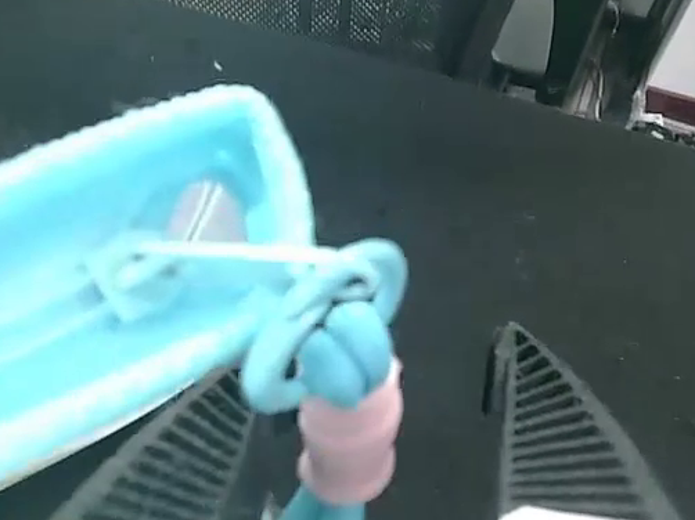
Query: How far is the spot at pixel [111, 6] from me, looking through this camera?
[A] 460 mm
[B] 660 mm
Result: [A] 460 mm
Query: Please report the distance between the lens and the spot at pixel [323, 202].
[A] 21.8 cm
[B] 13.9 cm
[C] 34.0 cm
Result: [C] 34.0 cm
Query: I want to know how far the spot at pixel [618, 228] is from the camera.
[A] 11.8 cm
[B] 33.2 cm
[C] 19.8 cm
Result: [B] 33.2 cm
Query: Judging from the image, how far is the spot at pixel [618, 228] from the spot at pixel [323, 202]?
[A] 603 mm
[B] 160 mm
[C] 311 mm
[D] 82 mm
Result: [B] 160 mm
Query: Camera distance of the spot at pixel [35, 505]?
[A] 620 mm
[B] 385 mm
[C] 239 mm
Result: [C] 239 mm
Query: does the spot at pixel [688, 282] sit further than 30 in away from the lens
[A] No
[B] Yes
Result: [A] No
